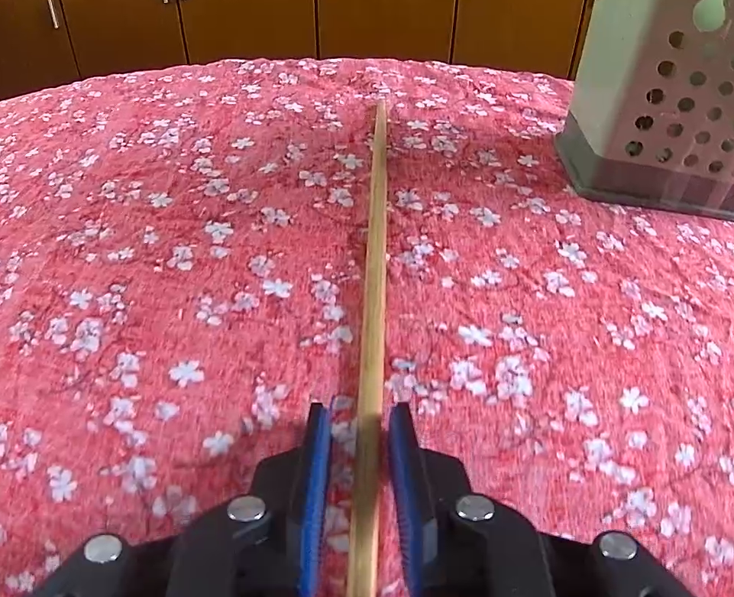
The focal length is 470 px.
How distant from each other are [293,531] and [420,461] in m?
0.031

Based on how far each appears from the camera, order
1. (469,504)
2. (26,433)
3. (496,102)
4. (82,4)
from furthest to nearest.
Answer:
(82,4) > (496,102) > (26,433) > (469,504)

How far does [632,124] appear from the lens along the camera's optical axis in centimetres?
16.6

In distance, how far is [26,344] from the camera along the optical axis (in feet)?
0.446

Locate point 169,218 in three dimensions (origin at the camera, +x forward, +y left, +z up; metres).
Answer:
(0.180, 0.081, 0.033)

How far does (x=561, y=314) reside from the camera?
5.98 inches

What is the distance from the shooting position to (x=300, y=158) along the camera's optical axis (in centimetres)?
20.5

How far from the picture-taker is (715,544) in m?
0.097

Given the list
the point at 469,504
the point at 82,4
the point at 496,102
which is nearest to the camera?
the point at 469,504

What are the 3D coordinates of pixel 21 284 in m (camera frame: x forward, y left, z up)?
(0.153, 0.140, 0.006)

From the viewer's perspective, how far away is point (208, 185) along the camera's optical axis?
0.632 feet

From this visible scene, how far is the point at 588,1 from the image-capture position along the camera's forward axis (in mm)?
994

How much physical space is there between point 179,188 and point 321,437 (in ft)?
0.462

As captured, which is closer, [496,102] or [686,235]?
[686,235]

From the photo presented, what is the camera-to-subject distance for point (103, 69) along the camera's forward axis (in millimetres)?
1105

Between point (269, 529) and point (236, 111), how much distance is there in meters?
0.222

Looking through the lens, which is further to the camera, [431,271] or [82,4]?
[82,4]

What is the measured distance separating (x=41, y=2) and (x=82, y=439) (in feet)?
4.753

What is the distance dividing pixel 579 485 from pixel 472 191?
0.415 feet

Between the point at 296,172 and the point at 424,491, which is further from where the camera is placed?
the point at 296,172

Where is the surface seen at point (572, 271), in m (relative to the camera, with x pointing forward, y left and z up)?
(0.165, -0.078, 0.010)

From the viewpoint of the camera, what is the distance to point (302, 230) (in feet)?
0.574

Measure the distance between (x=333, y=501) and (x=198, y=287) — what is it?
0.087 metres
